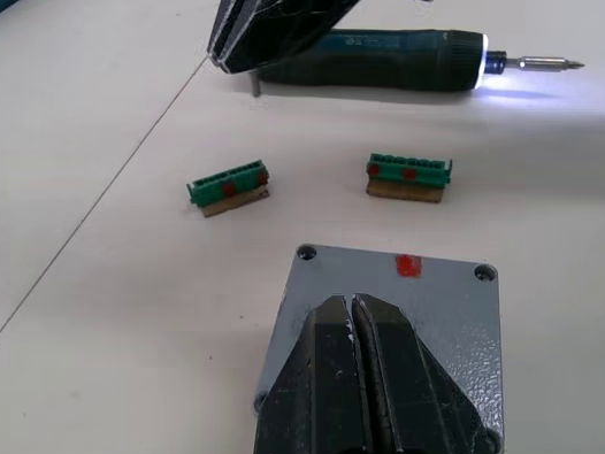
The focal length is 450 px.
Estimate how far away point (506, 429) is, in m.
0.146
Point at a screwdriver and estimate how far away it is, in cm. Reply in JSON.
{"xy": [405, 60], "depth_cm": 28.7}
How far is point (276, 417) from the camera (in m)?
0.062
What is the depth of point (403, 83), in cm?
29.8
